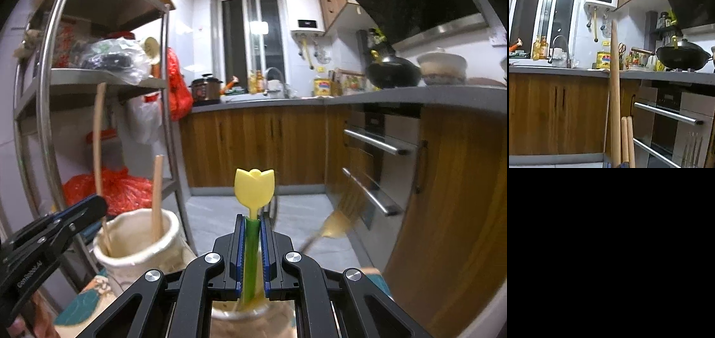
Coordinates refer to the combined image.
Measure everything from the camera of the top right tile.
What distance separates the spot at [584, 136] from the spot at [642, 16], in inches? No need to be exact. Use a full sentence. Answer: From the spot at [584, 136] to the spot at [642, 16] it is 55 in.
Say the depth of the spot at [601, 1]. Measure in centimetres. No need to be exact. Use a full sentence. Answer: The spot at [601, 1] has a depth from the camera of 199 cm.
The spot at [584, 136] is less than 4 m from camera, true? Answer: yes
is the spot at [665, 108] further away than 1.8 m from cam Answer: no
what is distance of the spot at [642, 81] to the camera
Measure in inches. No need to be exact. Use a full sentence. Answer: The distance between the lens and the spot at [642, 81] is 46 in.
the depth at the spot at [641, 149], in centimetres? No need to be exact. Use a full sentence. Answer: The spot at [641, 149] is at a depth of 108 cm.
